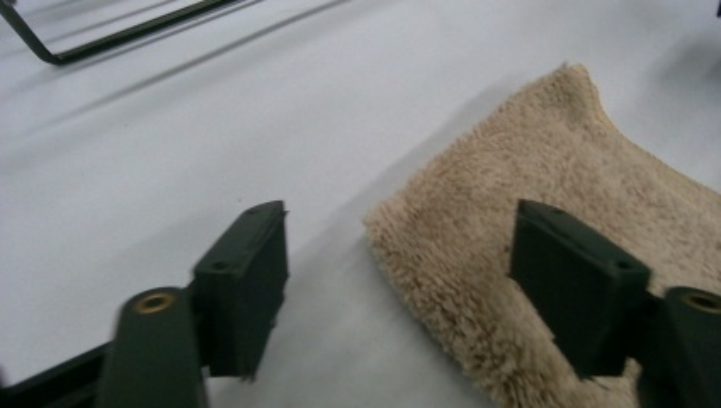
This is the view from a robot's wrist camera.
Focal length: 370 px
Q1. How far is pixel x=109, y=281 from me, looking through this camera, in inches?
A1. 4.5

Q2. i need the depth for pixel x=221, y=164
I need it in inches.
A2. 5.4

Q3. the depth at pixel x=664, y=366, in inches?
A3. 2.3

